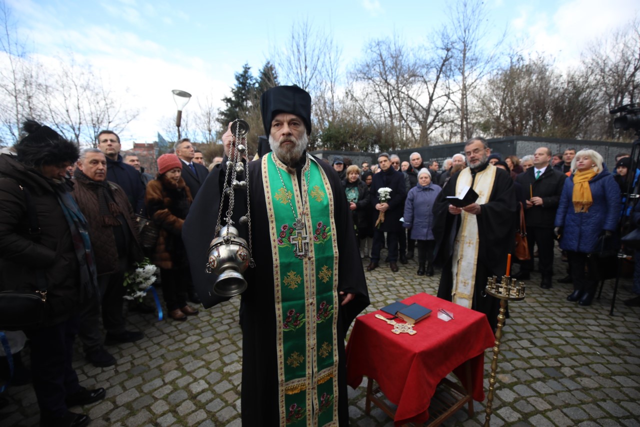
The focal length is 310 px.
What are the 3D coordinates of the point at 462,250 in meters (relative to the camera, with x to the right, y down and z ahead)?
(1.77, 0.46, 3.86)

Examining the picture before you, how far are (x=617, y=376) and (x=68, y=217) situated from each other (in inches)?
209

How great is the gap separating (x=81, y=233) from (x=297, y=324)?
208 centimetres

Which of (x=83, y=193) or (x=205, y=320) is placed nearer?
(x=83, y=193)

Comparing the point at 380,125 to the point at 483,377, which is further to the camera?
the point at 380,125

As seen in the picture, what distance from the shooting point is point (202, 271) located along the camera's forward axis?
1790 millimetres

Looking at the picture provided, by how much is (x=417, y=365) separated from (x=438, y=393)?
105cm

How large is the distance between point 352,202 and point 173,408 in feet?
15.6

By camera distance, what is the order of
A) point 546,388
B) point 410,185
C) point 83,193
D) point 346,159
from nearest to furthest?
1. point 546,388
2. point 83,193
3. point 410,185
4. point 346,159

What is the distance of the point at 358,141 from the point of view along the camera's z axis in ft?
58.3

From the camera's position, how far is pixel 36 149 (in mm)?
2414

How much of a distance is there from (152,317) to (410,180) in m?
6.22

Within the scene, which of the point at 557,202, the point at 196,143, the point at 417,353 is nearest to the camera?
the point at 417,353

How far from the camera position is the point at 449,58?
22.5 meters

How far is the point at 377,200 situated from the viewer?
21.6ft

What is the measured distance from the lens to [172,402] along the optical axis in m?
2.84

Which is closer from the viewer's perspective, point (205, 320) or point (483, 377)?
point (483, 377)

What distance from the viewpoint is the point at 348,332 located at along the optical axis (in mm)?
4012

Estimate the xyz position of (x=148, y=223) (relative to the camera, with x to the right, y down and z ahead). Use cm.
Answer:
(-230, 13, 417)

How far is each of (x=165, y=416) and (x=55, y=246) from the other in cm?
169

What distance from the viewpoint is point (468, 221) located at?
383cm

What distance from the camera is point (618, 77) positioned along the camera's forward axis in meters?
17.7

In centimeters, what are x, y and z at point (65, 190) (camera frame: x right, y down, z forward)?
(-216, -20, 263)
